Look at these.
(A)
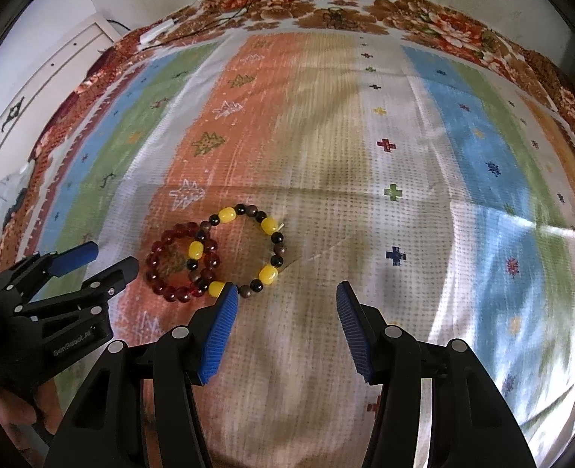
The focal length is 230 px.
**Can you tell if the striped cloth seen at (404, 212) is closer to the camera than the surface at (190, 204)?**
Yes

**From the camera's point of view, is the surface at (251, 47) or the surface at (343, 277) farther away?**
The surface at (251, 47)

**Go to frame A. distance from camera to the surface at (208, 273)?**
17.1 cm

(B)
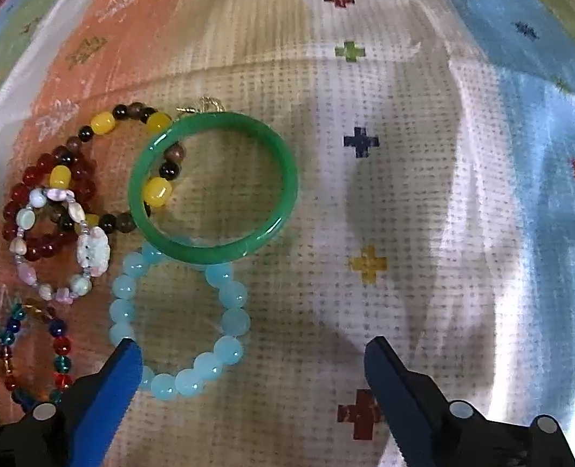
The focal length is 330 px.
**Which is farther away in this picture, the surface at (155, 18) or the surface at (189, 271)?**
The surface at (155, 18)

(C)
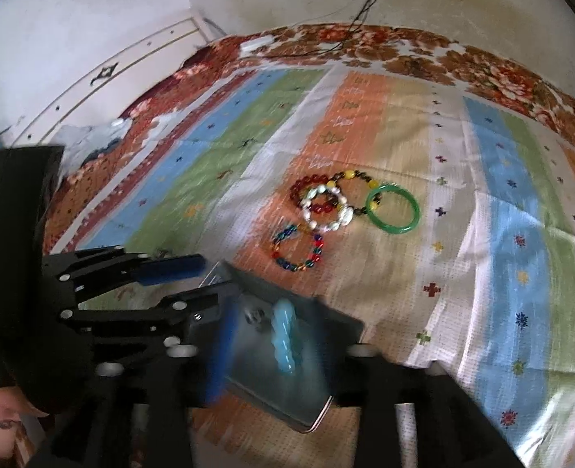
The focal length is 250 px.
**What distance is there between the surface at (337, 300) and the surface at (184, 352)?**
20.2 cm

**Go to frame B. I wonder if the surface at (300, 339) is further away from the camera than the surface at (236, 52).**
No

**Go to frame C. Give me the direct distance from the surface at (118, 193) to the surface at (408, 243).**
52.5 cm

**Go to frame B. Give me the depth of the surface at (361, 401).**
11.2 cm

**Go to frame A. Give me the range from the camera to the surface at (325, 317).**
15.5 cm

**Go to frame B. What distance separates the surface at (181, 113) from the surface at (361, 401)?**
16.0 cm

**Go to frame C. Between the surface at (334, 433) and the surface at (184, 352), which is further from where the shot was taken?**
The surface at (334, 433)

